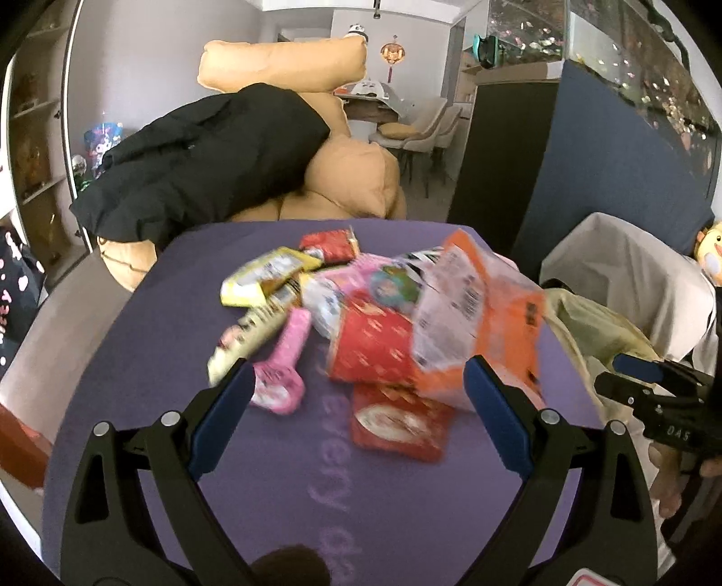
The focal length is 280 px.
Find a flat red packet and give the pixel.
(400, 424)

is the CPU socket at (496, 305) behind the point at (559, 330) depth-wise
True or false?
I can't spot any CPU socket.

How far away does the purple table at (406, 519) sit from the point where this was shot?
0.129 m

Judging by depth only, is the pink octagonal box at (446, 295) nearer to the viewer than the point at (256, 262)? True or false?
This photo doesn't show any pink octagonal box.

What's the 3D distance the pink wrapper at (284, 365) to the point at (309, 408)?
0.039 m

